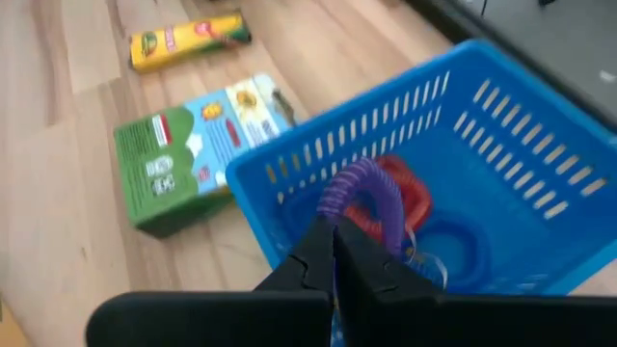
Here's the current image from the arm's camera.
Prompt: The small box seen at column 178, row 146 — real length?
Response: 10.4 cm

Prompt: I'd like the real length of the yellow tube, please.
Response: 9.9 cm

Prompt: closest to cam between the yellow tube and the blue bin?
Response: the blue bin

